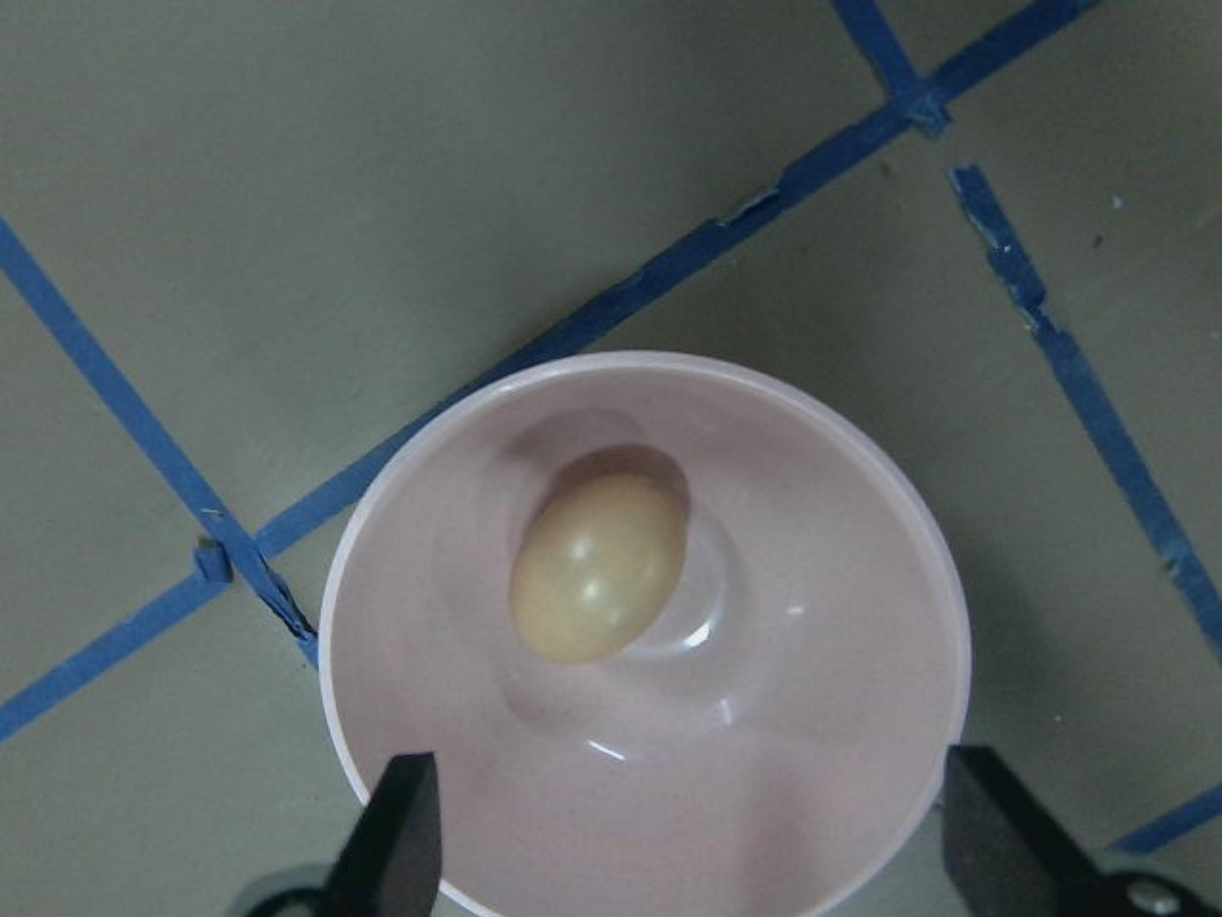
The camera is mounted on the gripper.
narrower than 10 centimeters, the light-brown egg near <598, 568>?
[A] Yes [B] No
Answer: A
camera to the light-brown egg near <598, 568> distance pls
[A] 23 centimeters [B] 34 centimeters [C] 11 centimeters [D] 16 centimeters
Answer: A
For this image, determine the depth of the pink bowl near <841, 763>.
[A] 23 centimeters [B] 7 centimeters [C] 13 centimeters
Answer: A
